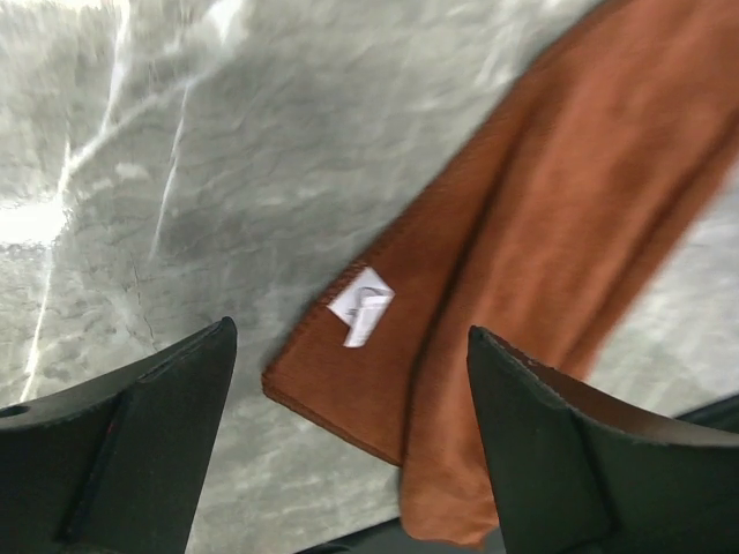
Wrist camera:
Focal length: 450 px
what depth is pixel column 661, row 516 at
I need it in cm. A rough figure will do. Pixel column 661, row 516 has a depth from the camera of 6cm.
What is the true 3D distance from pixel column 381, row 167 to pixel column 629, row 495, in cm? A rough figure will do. A string stretched from pixel column 381, row 167 to pixel column 629, row 495 would measure 15cm.
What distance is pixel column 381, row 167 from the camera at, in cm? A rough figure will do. From the lens, pixel column 381, row 167 is about 18cm away.
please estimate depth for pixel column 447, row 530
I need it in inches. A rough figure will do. From where the picture was taken, pixel column 447, row 530 is about 11in away.
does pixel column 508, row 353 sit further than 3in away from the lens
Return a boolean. True
